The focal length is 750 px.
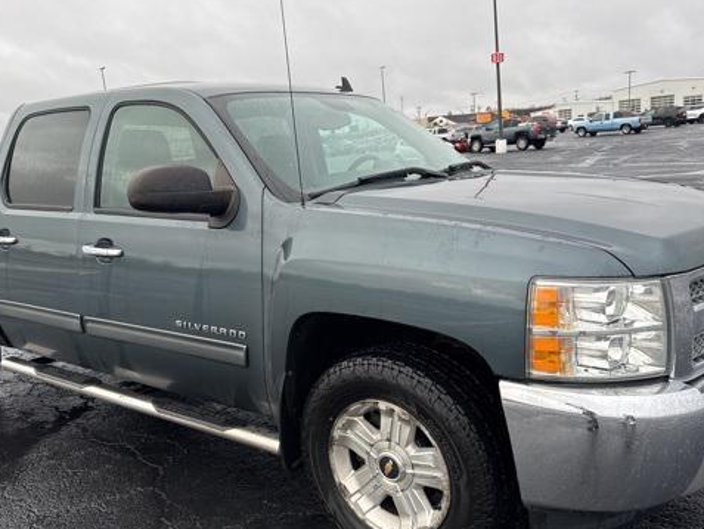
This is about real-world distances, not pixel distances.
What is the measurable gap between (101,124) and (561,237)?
95.5 inches

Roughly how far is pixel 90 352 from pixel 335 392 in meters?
1.65

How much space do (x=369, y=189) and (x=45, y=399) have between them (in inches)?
125

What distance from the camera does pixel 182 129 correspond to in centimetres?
343

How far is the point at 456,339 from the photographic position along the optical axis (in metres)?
2.47

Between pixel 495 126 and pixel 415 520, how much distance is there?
118 feet

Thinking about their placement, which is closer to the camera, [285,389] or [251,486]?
[285,389]

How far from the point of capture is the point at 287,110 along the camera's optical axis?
362cm

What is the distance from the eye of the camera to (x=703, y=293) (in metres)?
2.54

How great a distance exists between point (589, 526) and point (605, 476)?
271 millimetres

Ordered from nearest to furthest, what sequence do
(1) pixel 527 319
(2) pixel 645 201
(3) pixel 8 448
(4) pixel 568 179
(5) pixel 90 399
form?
1. (1) pixel 527 319
2. (2) pixel 645 201
3. (4) pixel 568 179
4. (3) pixel 8 448
5. (5) pixel 90 399

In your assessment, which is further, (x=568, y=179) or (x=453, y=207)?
(x=568, y=179)

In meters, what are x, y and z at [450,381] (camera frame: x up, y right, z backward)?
(-0.40, 0.34, -2.56)

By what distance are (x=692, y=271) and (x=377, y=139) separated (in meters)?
1.77

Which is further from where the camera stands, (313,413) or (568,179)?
(568,179)

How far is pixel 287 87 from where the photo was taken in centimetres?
388

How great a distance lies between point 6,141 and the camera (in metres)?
4.45

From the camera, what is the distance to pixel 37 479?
3808 mm

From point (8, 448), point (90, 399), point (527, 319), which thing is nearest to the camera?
point (527, 319)

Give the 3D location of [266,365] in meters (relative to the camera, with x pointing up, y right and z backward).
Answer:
(-0.41, -0.35, -3.01)

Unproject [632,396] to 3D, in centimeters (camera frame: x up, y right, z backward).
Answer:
(-40, 84, -226)

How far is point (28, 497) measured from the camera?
11.8ft

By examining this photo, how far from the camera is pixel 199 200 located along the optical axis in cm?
295
